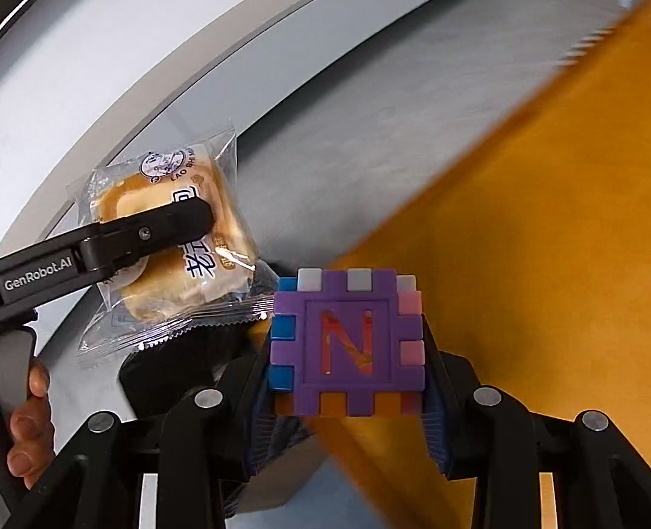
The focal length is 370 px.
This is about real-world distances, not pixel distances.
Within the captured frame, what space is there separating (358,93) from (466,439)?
108.8 centimetres

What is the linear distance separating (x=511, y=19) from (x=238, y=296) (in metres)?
1.340

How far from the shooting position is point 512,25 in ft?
3.033

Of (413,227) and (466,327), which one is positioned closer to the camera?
(466,327)

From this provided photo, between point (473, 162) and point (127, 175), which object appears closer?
point (127, 175)

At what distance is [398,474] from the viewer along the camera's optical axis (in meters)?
0.165

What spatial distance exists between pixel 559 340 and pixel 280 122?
41.80 inches

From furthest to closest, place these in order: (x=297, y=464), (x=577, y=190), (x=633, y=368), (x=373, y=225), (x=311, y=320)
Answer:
1. (x=373, y=225)
2. (x=297, y=464)
3. (x=577, y=190)
4. (x=633, y=368)
5. (x=311, y=320)

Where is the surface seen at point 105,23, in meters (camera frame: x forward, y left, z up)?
(0.667, 0.574, 0.591)

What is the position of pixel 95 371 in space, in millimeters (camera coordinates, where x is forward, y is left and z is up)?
(916, 684, -330)

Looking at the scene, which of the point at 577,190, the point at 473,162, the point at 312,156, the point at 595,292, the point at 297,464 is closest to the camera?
the point at 595,292

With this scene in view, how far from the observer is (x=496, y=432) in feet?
0.208

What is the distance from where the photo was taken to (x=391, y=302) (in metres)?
0.097

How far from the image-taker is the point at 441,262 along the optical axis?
0.688 feet

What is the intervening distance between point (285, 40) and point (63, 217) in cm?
64.3

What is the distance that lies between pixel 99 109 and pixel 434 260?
997mm

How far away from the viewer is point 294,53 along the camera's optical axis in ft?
2.533

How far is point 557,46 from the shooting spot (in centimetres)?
81.9

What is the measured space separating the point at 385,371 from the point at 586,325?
0.468 ft

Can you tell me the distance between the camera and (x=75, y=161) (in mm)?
750

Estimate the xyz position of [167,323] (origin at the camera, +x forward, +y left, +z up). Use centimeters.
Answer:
(13.8, 6.3, -2.4)

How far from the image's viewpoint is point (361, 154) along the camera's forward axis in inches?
35.04

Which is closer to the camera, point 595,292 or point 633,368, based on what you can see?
point 633,368
